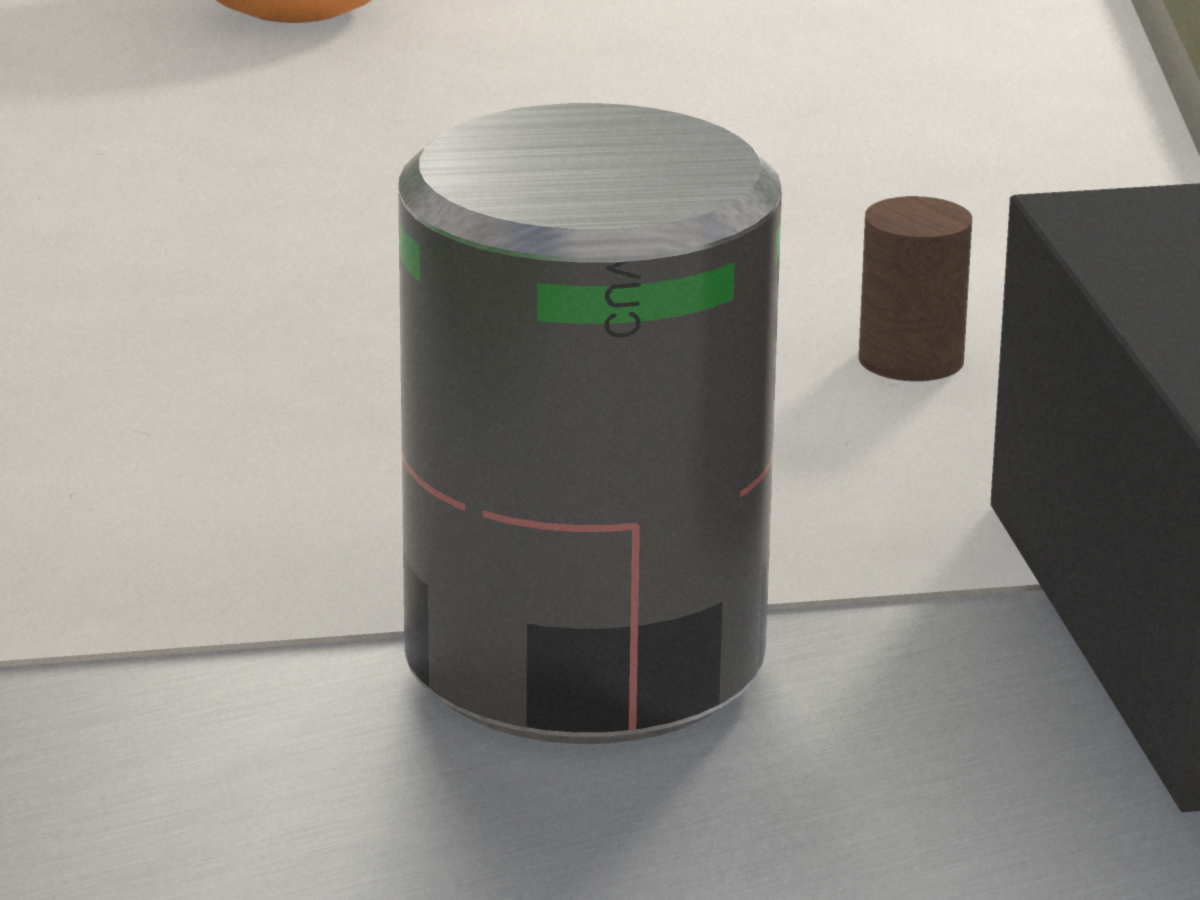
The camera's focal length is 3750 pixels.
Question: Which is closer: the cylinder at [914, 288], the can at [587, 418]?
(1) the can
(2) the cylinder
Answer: (1)

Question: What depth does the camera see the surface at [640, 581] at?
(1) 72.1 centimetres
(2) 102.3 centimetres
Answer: (1)

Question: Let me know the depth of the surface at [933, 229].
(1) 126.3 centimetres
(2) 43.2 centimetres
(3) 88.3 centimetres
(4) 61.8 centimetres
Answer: (3)

